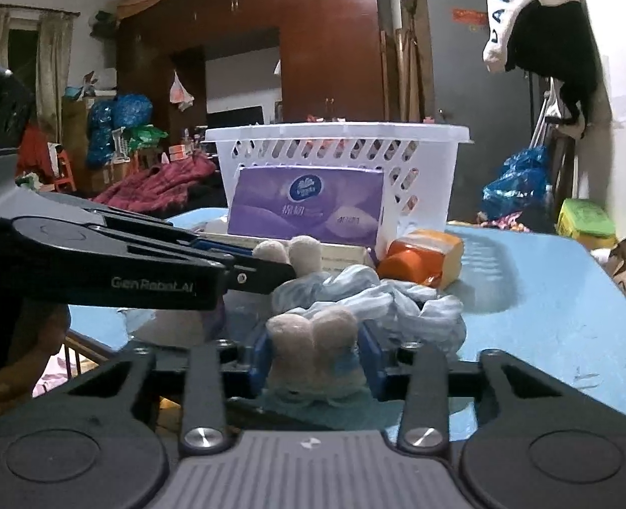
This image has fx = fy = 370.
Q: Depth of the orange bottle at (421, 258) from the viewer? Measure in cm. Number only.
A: 26.8
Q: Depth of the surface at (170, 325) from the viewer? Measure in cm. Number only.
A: 18.4
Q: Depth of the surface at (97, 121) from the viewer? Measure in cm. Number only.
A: 290.3
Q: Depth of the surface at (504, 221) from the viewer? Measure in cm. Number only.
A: 130.9
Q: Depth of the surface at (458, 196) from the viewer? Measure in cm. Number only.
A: 264.3
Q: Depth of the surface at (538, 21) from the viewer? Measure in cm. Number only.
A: 98.8
